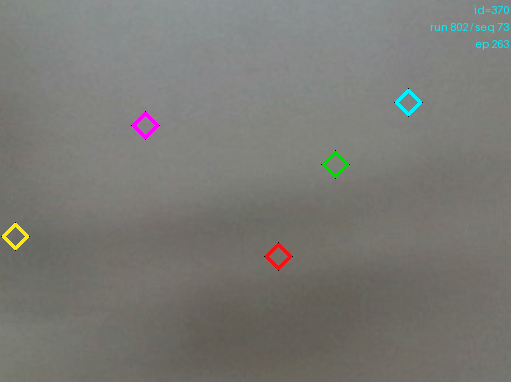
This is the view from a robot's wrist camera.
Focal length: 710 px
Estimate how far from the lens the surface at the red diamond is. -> 55.2 cm
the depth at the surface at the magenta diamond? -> 52.8 cm
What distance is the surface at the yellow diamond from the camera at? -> 55.2 cm
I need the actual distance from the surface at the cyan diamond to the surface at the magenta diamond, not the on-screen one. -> 19.4 cm
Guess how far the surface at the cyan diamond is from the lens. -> 52.0 cm
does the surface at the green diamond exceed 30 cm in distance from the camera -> Yes
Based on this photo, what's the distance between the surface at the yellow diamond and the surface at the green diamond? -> 24.9 cm
